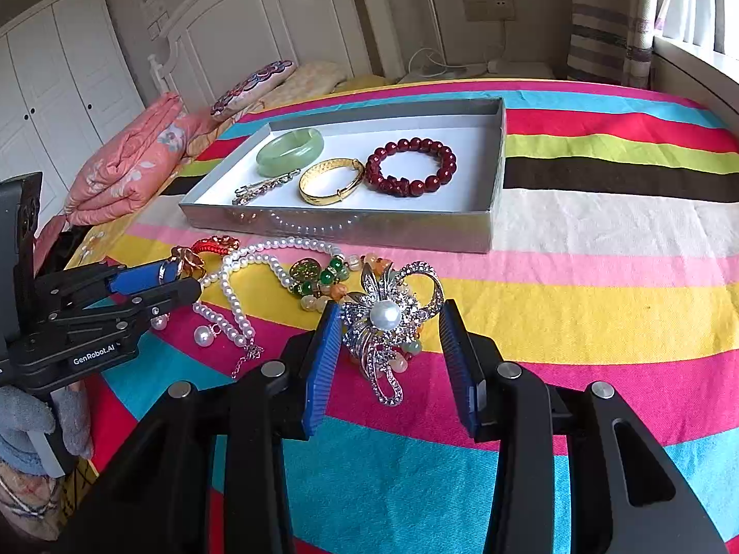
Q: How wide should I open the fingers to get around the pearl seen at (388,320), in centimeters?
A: About 1.3 cm
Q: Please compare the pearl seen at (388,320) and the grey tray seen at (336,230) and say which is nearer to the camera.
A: The pearl
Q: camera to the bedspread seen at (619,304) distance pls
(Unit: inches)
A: About 5.1 in
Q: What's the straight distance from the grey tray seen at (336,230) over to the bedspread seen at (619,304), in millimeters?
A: About 175 mm
